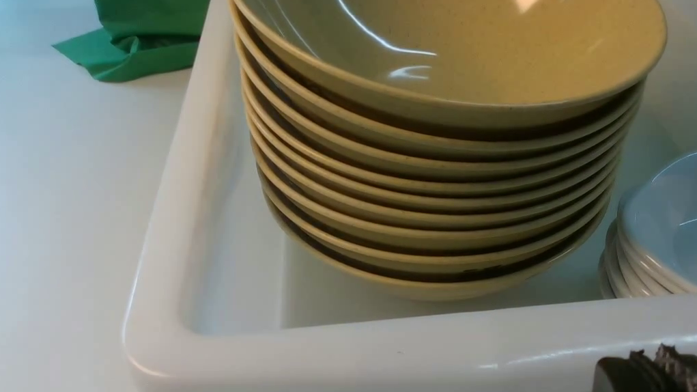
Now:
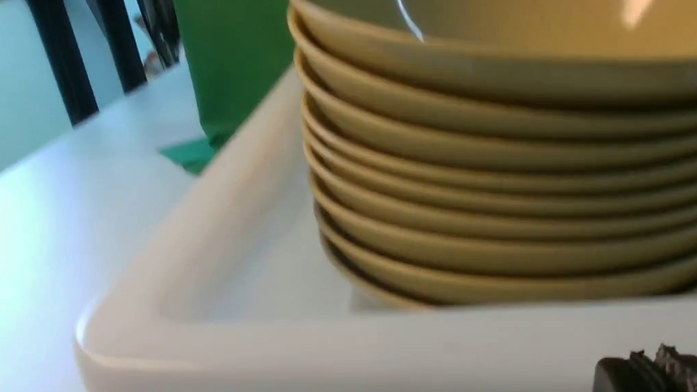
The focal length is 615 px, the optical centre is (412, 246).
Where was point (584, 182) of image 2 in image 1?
[486, 186]
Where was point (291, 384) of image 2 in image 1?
[292, 378]
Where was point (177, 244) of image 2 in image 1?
[162, 241]
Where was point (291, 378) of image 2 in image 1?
[292, 373]
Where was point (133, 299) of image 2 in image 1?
[146, 304]
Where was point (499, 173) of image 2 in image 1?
[422, 180]
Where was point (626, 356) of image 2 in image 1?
on the gripper
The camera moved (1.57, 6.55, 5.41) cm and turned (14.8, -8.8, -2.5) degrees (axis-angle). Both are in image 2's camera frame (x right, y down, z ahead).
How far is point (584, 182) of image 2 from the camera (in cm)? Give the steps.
Same point in image 1: (486, 186)
Lens distortion: small
With the camera's turn undone = (486, 186) rotated by (-14.8, 8.8, 2.5) degrees = (585, 352)
Parallax in y = 352 - 182 = 170 px
Pixels from centre = 352 - 246 = 106 px
Depth = (focal length · move down - pixels from centre · move ahead) / parallax = (615 · 6.55 - 106 · 5.41) / 170 = (4028.25 - 573.46) / 170 = 3454.79 / 170 = 20.3 cm
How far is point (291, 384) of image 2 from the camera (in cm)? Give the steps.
Same point in image 1: (292, 378)
Lens distortion: small
With the camera's turn undone = (292, 378) rotated by (-14.8, 8.8, 2.5) degrees = (372, 550)
Parallax in y = 550 - 384 = 166 px
Pixels from centre = 550 - 246 = 304 px
Depth = (focal length · move down - pixels from centre · move ahead) / parallax = (615 · 6.55 - 304 · 5.41) / 166 = (4028.25 - 1644.64) / 166 = 2383.61 / 166 = 14.4 cm
